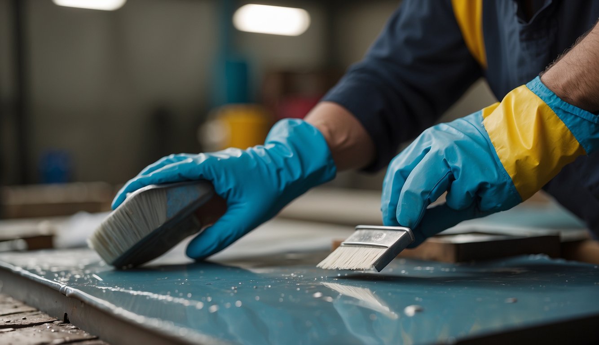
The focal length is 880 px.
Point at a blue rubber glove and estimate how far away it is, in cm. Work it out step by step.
Pixel: (247, 180)
Endpoints: (114, 207), (329, 153)
Apparent size = √((329 - 114)² + (207 - 153)²) = 222 px
Actual size ≈ 24.5 cm
Distance = focal length · actual size / apparent size = 880 · 24.5 / 222 = 97.1 cm
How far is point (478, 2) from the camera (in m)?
1.04
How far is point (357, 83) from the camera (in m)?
1.12
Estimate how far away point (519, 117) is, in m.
0.83
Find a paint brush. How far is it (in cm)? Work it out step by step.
Pixel: (154, 222)
Endpoints: (96, 249), (214, 193)
Apparent size = √((214 - 96)² + (249 - 193)²) = 131 px
Actual size ≈ 13.4 cm
Distance = focal length · actual size / apparent size = 880 · 13.4 / 131 = 90.0 cm
